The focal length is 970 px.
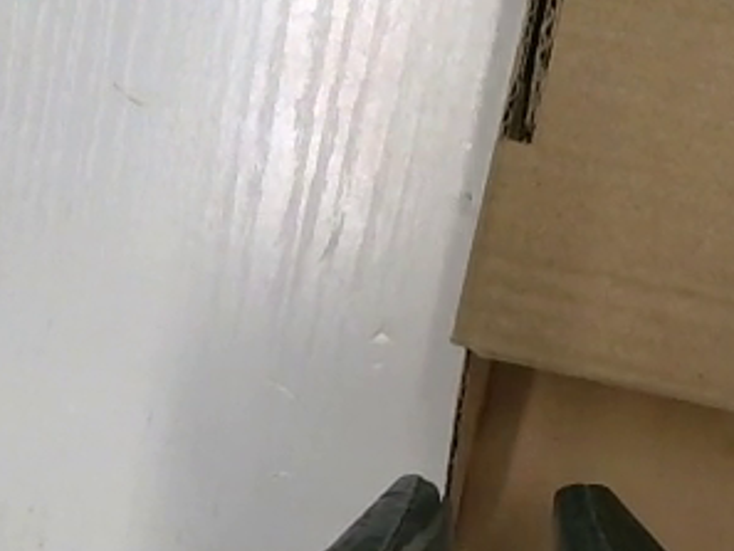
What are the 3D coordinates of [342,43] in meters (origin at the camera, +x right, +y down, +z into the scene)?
(-0.004, -0.043, 0.194)

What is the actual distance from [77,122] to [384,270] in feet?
0.216

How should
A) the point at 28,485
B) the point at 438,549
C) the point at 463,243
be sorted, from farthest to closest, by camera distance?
1. the point at 28,485
2. the point at 463,243
3. the point at 438,549

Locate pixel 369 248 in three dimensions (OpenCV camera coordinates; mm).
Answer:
(1, -5, 196)

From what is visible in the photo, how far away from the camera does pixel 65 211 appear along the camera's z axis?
206 mm

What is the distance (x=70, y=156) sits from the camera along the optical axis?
205 millimetres

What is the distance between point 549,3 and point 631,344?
0.154 ft

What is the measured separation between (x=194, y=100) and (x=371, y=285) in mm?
49

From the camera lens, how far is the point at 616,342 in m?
0.133

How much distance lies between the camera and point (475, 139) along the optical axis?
0.190 m

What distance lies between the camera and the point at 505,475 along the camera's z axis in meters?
0.169

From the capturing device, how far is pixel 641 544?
107 mm

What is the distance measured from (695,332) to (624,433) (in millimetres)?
38

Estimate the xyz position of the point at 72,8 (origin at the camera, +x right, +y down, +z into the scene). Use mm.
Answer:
(-55, -50, 203)

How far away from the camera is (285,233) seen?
19.9 centimetres

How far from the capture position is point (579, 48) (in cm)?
13.2

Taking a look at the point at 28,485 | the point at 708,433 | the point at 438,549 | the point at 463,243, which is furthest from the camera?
the point at 28,485

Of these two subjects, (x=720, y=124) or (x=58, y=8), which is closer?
(x=720, y=124)

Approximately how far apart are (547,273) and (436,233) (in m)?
0.060

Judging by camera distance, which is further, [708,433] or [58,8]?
[58,8]

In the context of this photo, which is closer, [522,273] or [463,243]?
[522,273]

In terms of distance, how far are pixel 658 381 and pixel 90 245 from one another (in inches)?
4.77

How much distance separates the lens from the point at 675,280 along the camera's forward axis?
131 mm
